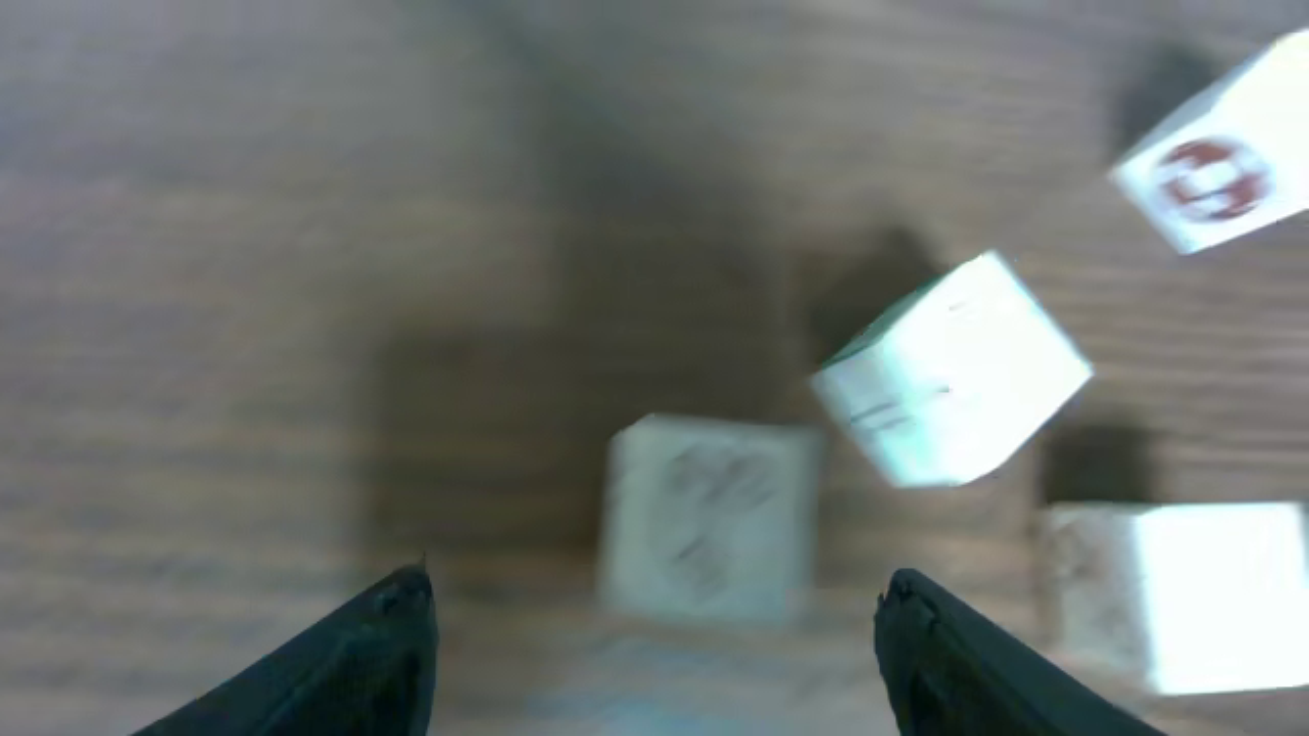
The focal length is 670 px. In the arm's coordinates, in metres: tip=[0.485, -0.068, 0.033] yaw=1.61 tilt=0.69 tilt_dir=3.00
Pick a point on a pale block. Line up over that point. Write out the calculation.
Pale block: at (704, 510)
Where the gripper would land: (643, 595)
Error right in the picture ≈ 0.010 m
Error up in the picture ≈ 0.013 m
Picture right, in the arm's axes = (cos(yaw), sin(yaw)) = (cos(1.61), sin(1.61)) = (-0.039, 0.999)
Picture up, in the arm's axes = (-sin(yaw), cos(yaw)) = (-0.999, -0.039)
Move = error right × picture right + error up × picture up = 0.010 × (-0.039, 0.999) + 0.013 × (-0.999, -0.039) = (-0.013, 0.009) m
Target = tip + move = (0.485, -0.068) + (-0.013, 0.009) = (0.472, -0.059) m
Length of the move = √((-0.013)² + 0.009²) = 0.016 m
Already lined up (within 0.02 m)? 0.016 < 0.02, so yes
